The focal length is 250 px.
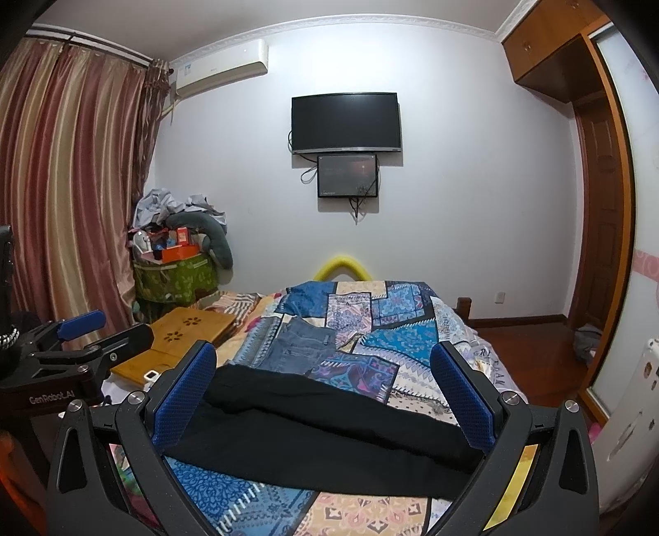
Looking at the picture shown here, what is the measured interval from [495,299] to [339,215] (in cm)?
141.1

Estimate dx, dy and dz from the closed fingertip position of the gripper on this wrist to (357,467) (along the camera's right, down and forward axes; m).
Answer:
(0.046, 0.217, 0.129)

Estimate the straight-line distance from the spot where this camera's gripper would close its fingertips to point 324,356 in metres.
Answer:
0.613

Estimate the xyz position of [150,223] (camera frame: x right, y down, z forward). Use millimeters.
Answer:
(-1378, -402, 1679)

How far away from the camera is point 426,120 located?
4.647ft

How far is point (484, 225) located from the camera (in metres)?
1.552

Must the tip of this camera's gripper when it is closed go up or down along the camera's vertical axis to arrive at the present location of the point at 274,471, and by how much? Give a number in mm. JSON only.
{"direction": "down", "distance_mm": 212}

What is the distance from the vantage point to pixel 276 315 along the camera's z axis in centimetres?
92.1

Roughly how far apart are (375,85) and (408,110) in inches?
11.75

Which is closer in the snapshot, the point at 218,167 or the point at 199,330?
the point at 199,330

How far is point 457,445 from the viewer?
28.6 centimetres

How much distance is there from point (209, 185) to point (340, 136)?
42.22 inches

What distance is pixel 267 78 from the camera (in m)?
1.487

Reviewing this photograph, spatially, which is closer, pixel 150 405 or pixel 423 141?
pixel 150 405

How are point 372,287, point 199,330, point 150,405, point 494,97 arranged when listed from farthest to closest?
point 494,97
point 372,287
point 199,330
point 150,405

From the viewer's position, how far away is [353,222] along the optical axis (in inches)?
67.23

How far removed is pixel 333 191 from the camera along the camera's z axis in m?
1.603

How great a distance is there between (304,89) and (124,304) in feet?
6.557

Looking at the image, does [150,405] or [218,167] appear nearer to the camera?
[150,405]

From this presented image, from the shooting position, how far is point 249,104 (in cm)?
156.6

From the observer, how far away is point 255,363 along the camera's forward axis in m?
0.708

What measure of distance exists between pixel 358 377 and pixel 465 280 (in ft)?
5.065

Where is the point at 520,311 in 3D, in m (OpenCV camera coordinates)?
(1.709, 0.327, 1.670)

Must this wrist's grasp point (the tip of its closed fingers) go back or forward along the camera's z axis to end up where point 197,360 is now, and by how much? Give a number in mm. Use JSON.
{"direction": "back", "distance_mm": 36}

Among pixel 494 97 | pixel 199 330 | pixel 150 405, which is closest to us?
pixel 150 405

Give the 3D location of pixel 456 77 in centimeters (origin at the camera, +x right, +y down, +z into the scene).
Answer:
(99.4, -144.8, 125.7)

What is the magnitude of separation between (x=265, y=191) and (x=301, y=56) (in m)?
1.132
